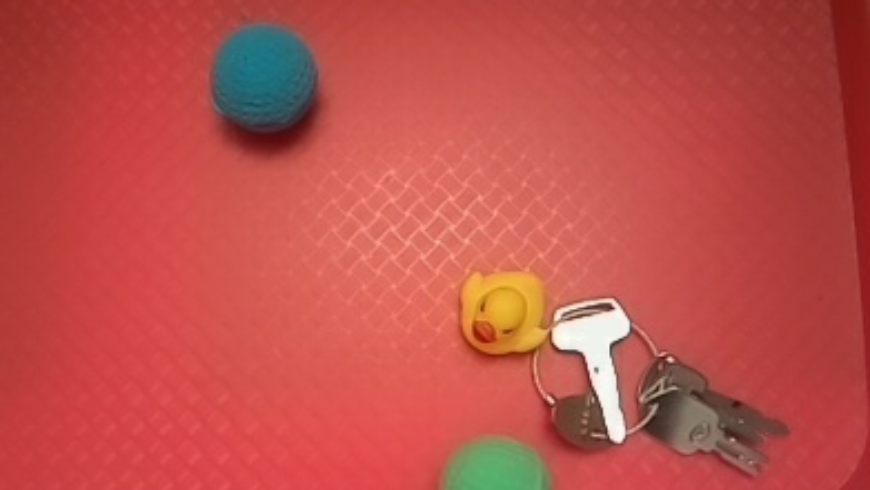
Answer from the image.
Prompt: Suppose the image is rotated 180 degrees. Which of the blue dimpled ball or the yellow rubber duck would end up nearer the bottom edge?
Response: the blue dimpled ball

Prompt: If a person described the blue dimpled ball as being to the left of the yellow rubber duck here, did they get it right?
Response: yes

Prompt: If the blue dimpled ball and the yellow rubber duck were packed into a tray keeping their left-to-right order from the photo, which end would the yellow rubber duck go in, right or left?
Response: right

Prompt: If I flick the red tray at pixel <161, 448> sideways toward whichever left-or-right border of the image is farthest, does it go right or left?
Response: right

